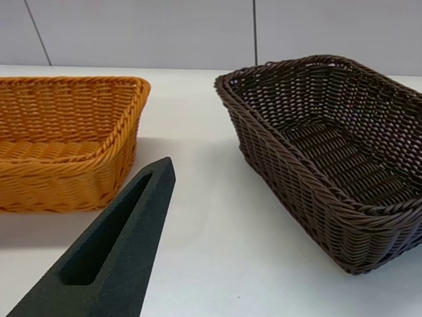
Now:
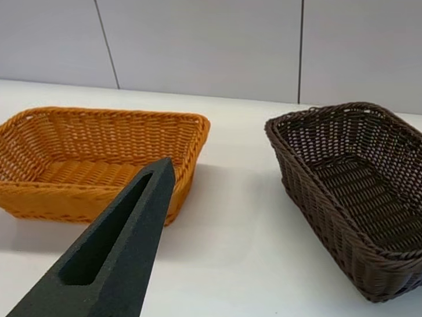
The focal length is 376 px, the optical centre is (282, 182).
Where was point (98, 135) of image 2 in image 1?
[16, 109]
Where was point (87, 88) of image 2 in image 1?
[12, 66]
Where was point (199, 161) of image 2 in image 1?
[142, 133]
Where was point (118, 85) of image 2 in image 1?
[49, 62]
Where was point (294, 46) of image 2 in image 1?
[246, 3]
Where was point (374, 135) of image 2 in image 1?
[341, 91]
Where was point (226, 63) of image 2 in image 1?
[170, 27]
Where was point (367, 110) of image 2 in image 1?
[331, 63]
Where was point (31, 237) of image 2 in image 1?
out of view
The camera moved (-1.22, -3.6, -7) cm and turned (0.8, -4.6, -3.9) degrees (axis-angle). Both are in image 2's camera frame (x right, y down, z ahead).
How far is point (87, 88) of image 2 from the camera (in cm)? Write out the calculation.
Match in image 1: (12, 66)
Lens distortion: small
With the camera's turn undone = (12, 66) rotated by (-0.8, 4.6, 3.9) degrees = (64, 61)
Parallax in y = 61 - 88 = -27 px
Pixels from centre = 61 - 182 = -121 px
Depth = (focal length × move down - pixels from centre × move ahead) / parallax = (376 × (-3.6) - (-121) × (-7)) / (-27) = (-1353.6 - 847) / (-27) = -2200.6 / (-27) = 81.5 cm
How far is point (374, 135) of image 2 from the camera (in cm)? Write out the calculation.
Match in image 1: (341, 91)
Lens distortion: small
With the camera's turn undone = (341, 91) rotated by (-0.8, 4.6, 3.9) degrees = (378, 100)
Parallax in y = 100 - 135 = -35 px
Pixels from centre = 100 - 182 = -82 px
Depth = (focal length × move down - pixels from centre × move ahead) / parallax = (376 × (-3.6) - (-82) × (-7)) / (-35) = (-1353.6 - 574) / (-35) = -1927.6 / (-35) = 55.1 cm
